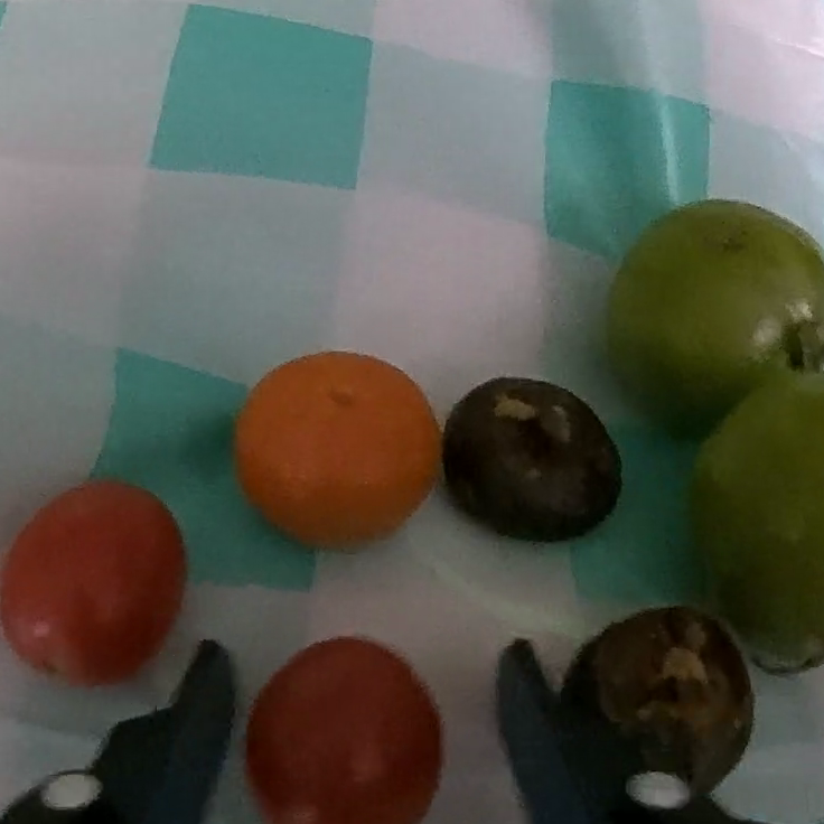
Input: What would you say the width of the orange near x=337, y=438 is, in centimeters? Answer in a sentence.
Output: The orange near x=337, y=438 has a width of 4.1 cm.
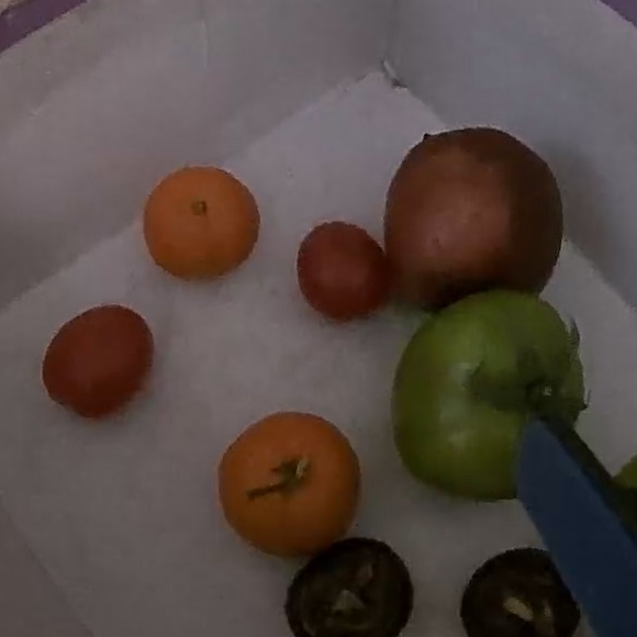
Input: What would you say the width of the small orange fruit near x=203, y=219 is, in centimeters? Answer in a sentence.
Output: The small orange fruit near x=203, y=219 has a width of 4.3 cm.
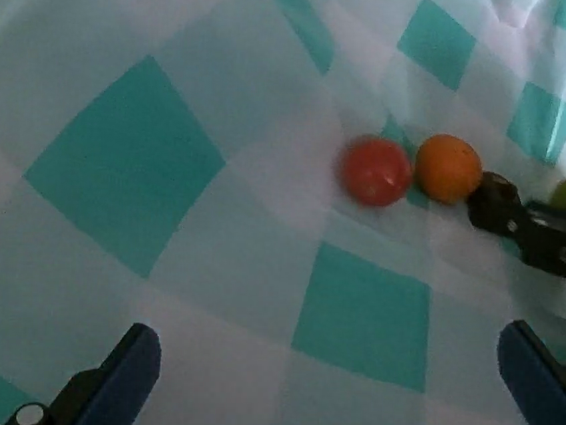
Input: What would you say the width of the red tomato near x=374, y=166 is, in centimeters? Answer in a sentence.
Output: The red tomato near x=374, y=166 has a width of 3.7 cm.
